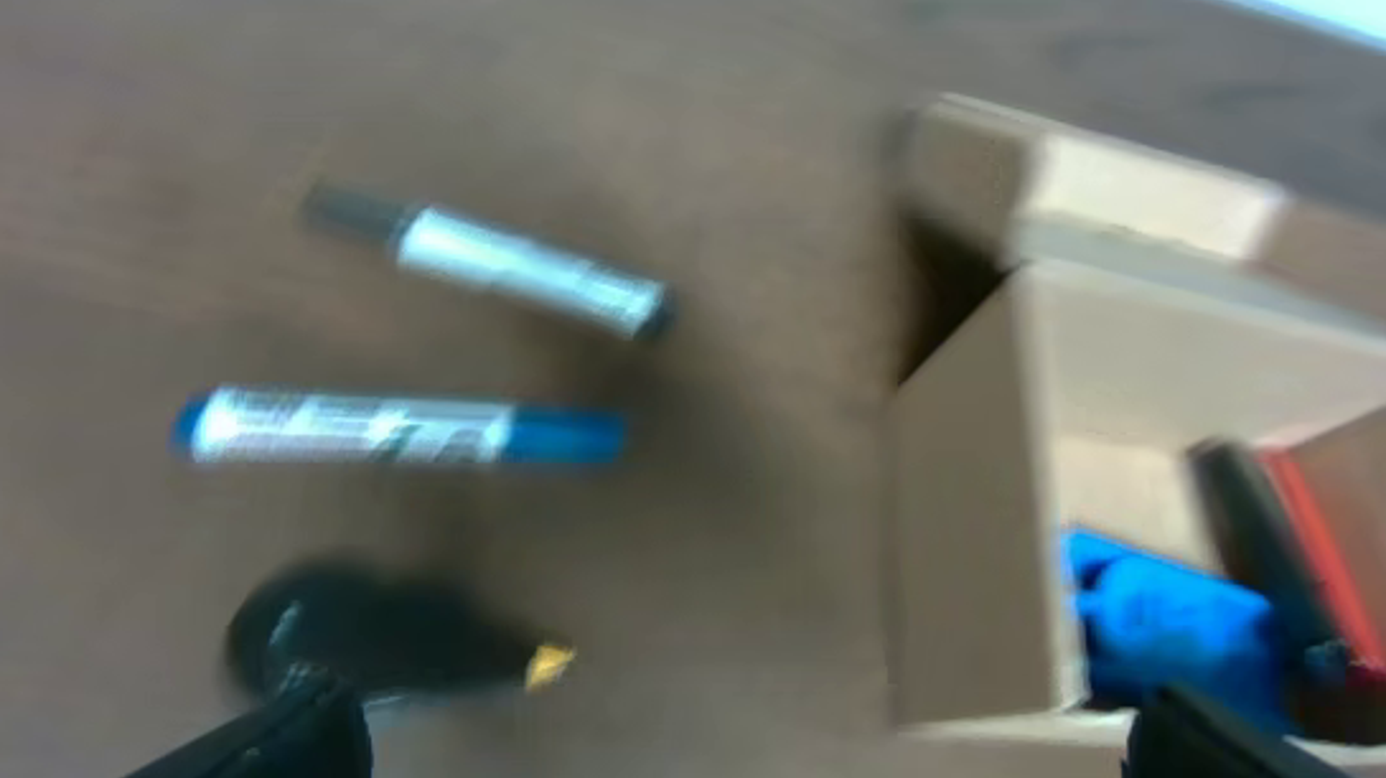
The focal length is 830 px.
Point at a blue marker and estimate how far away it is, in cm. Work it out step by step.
Pixel: (245, 423)
Endpoints: (176, 424), (621, 429)
Apparent size = √((621 − 176)² + (429 − 424)²) = 445 px
Real size ≈ 14.2 cm
Distance = focal length × real size ÷ apparent size = 830 × 14.2 ÷ 445 = 26.5 cm
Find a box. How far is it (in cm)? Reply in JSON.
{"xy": [1155, 339], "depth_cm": 29.5}
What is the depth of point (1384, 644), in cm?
31.3
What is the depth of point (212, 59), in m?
0.324
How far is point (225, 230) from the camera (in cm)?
29.9
